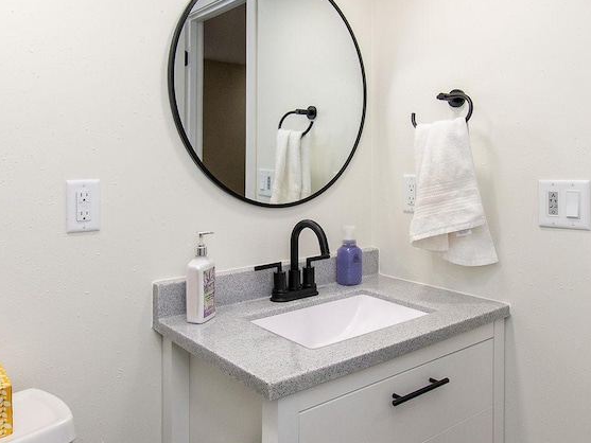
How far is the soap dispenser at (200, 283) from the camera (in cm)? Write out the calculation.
Edges: (200, 232), (200, 324)
True span ≈ 23.4 cm
Apparent span = 324 - 232 = 92 px
Focal length ≈ 530 px
Depth = focal length · true span / apparent span = 530 · 23.4 / 92 = 134.8 cm
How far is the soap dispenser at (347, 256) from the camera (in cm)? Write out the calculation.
Edges: (349, 226), (349, 286)
True span ≈ 19.7 cm
Apparent span = 286 - 226 = 60 px
Depth = focal length · true span / apparent span = 530 · 19.7 / 60 = 174.0 cm
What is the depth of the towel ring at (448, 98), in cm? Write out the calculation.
Edges: (411, 114), (473, 108)
True span ≈ 18.9 cm
Apparent span = √((473 - 411)² + (114 - 108)²) = 62 px
Depth = focal length · true span / apparent span = 530 · 18.9 / 62 = 161.6 cm
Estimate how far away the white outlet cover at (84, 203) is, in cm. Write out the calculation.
Edges: (82, 179), (83, 232)
True span ≈ 12.8 cm
Apparent span = √((83 - 82)² + (232 - 179)²) = 53 px
Depth = focal length · true span / apparent span = 530 · 12.8 / 53 = 128.0 cm
